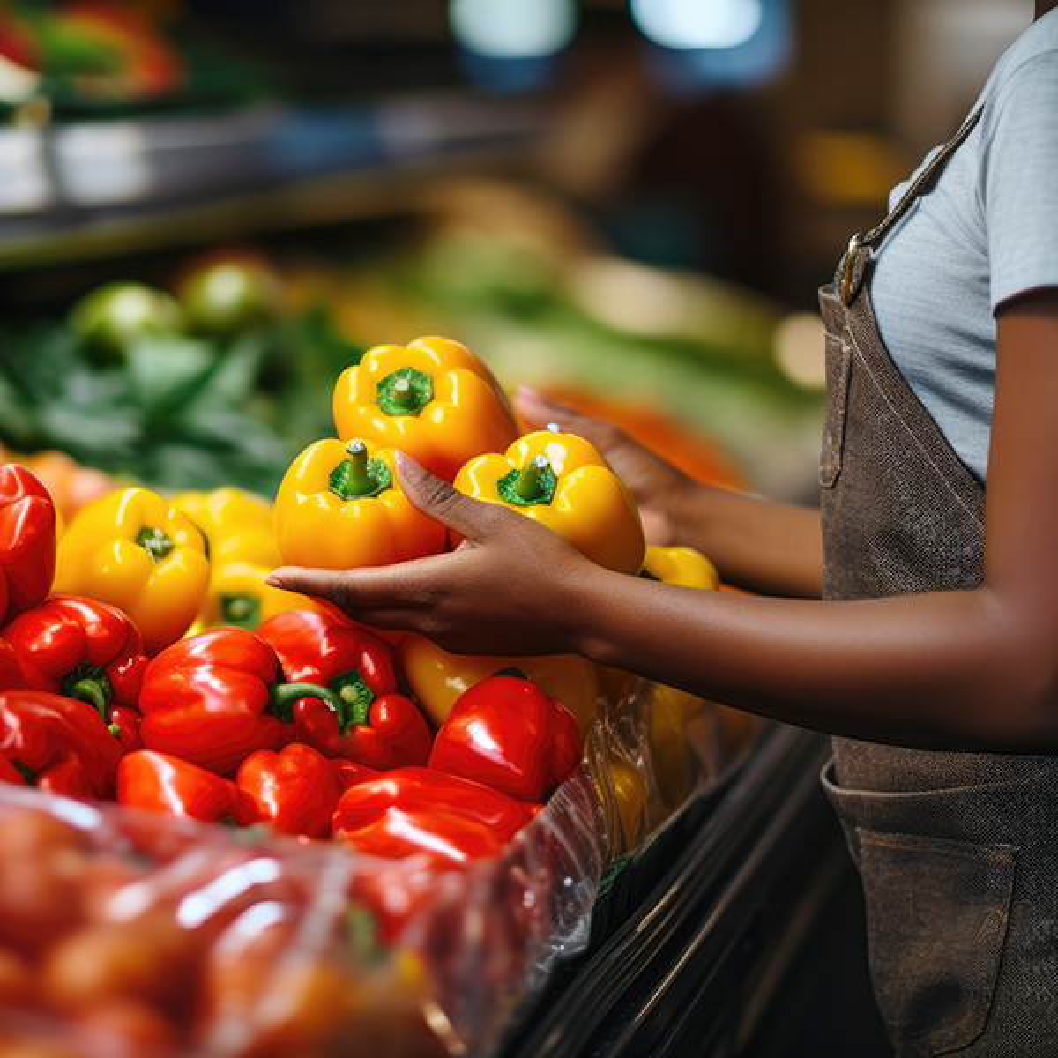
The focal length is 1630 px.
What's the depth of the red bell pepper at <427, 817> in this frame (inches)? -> approx. 28.3 inches
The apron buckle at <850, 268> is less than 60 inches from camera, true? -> yep
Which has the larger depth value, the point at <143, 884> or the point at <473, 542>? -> the point at <473, 542>
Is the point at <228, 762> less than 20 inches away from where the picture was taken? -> nope
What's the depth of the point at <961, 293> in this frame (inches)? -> approx. 28.7 inches
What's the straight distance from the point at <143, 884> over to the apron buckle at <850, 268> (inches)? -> approx. 16.7 inches
